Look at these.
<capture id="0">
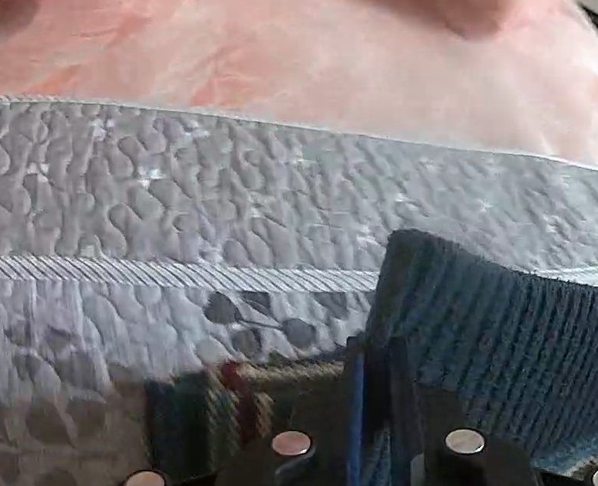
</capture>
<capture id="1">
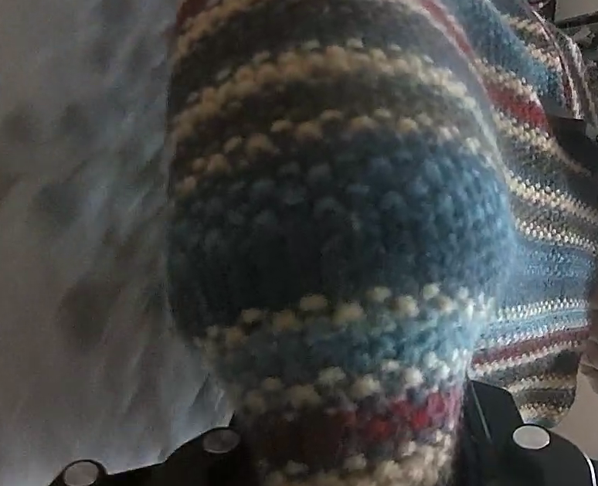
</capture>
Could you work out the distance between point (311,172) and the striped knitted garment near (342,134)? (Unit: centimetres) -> 0.7
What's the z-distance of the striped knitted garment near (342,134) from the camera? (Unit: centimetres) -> 6.8
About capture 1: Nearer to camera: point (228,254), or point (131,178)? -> point (228,254)
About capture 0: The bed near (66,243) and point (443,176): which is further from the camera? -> point (443,176)
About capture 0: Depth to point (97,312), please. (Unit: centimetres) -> 27.8
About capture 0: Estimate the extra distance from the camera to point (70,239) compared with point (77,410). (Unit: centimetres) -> 5.2
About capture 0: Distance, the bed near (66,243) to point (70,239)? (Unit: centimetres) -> 0.4
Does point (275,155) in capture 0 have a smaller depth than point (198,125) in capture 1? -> nope
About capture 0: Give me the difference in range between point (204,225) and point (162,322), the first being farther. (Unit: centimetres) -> 4.5
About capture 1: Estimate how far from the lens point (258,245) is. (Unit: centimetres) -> 6.9
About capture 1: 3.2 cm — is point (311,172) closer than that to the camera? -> nope
